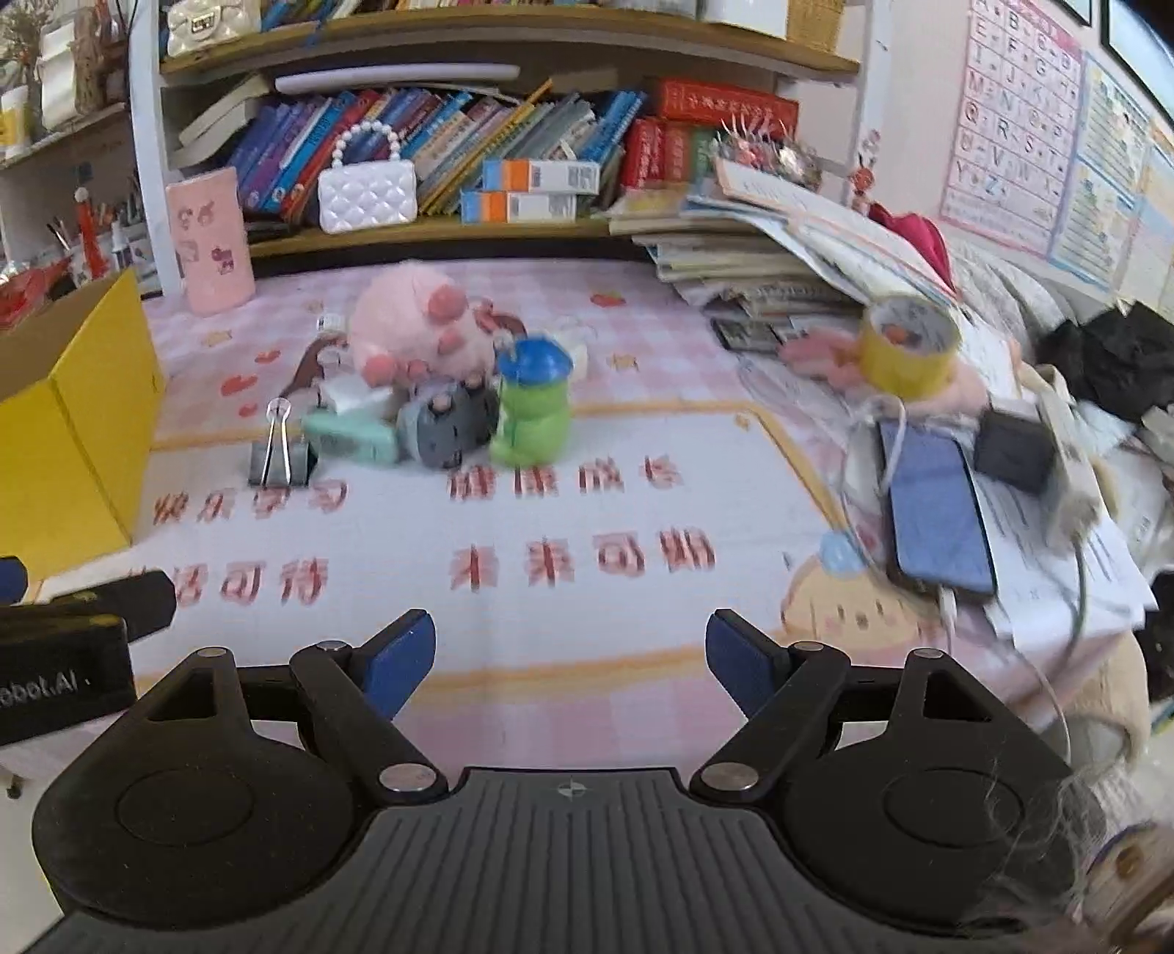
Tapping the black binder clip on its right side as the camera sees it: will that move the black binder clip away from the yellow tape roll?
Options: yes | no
yes
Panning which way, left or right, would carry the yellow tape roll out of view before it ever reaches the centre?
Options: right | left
left
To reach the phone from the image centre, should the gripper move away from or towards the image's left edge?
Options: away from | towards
away from
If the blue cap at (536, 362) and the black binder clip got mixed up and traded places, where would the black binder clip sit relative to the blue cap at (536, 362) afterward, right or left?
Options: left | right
right
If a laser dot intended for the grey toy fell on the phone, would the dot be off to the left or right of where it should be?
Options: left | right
right
